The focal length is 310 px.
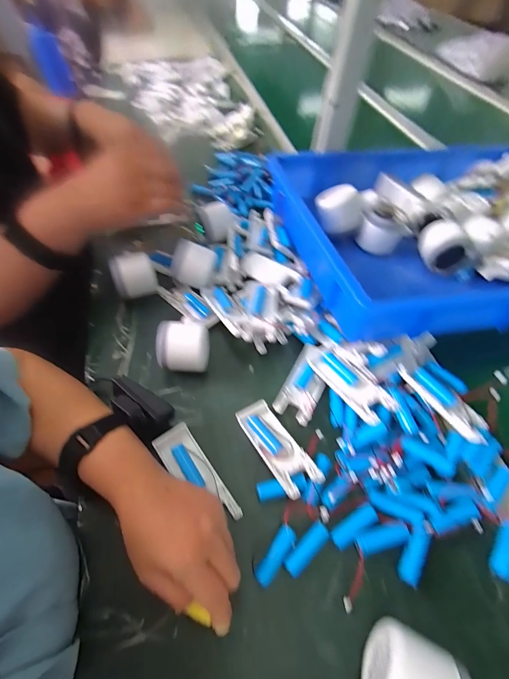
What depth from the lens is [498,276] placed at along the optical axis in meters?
0.471

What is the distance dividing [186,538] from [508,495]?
314 mm

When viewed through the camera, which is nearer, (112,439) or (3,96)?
(112,439)

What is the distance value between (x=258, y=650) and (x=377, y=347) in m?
0.317

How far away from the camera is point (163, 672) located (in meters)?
0.224

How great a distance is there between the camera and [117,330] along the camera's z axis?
1.378ft

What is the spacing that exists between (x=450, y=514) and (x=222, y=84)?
1173 millimetres

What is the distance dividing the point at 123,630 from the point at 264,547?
135mm

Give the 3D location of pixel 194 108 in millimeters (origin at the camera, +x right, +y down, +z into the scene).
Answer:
(-171, -616, 894)

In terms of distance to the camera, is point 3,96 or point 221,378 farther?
point 3,96

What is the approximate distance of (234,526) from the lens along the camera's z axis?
292 millimetres

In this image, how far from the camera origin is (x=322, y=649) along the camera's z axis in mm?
240

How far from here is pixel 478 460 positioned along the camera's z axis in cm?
33.4

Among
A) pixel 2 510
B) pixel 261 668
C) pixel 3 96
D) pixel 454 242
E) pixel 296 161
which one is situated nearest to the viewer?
pixel 2 510

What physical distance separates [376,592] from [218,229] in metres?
0.502

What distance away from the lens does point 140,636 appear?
0.234 m

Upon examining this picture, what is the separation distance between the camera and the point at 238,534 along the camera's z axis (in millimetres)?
288

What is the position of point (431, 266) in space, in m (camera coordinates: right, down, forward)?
(0.255, -0.100, 0.490)

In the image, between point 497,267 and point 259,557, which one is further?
point 497,267

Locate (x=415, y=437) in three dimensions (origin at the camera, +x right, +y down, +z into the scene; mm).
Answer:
(164, 105, 329)

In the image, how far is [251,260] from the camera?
0.499 meters

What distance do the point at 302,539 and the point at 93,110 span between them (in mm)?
808

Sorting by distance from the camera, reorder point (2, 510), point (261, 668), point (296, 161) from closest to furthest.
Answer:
point (2, 510) → point (261, 668) → point (296, 161)
